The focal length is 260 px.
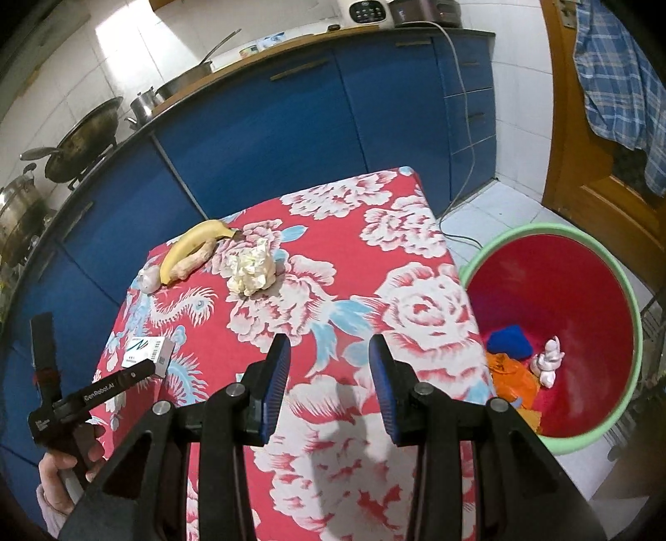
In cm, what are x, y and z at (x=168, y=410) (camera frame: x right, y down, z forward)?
(-5.3, 4.4, 6.3)

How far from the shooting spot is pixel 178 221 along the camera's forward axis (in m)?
0.546

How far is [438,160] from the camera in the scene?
0.826 meters

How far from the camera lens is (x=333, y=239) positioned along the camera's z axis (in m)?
0.300

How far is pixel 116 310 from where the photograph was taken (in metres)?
0.553

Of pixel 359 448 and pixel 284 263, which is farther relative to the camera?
pixel 284 263

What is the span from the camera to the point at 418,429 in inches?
2.55

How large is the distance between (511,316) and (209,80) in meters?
0.730

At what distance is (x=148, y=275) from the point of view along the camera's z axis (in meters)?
0.347

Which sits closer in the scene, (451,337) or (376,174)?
(451,337)

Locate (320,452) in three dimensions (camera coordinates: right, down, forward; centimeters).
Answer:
(-0.8, 13.0, 15.5)

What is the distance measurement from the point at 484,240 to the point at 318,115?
0.778m

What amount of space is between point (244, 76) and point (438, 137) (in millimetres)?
671

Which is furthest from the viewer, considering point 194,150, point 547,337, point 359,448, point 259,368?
point 194,150

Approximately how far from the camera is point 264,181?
59.9 centimetres

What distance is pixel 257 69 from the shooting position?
1.364 ft

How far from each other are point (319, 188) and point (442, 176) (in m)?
0.715

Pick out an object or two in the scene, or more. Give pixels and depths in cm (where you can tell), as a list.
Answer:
- cloth [252, 271]: 25.1 cm
- cable [470, 146]
- wooden door [583, 187]
